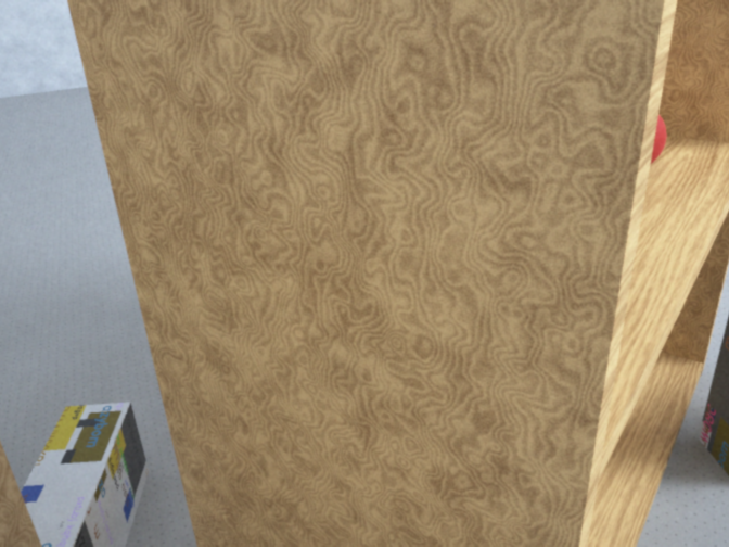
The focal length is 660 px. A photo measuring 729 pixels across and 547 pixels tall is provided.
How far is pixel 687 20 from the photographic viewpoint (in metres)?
0.636

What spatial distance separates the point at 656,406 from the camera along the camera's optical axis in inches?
27.82

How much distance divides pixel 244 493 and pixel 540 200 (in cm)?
31.4

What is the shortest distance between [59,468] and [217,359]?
25.7 cm

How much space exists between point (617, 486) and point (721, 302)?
0.429m

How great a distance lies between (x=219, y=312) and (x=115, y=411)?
30.5 centimetres

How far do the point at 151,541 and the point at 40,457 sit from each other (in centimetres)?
12.5

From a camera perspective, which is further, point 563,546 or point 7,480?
point 7,480

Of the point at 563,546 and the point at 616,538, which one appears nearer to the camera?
the point at 563,546

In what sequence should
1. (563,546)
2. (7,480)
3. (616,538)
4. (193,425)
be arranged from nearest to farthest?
(563,546) → (7,480) → (193,425) → (616,538)

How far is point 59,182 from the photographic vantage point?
149.9 centimetres

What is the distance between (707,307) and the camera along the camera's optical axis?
2.427ft

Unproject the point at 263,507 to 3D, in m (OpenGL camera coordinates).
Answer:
(-0.069, -0.159, -0.445)

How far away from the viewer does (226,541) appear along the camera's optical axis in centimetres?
49.9

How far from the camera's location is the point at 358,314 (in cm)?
31.5

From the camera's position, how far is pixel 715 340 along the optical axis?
84.0cm

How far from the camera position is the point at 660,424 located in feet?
2.236

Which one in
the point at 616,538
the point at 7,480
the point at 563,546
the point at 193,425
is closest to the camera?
the point at 563,546

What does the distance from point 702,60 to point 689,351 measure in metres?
0.325

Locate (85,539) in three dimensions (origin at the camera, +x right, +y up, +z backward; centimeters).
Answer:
(-21.8, -20.7, -50.5)

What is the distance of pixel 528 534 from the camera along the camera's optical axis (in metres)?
0.312

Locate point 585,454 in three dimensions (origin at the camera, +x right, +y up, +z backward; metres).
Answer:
(0.091, -0.074, -0.274)
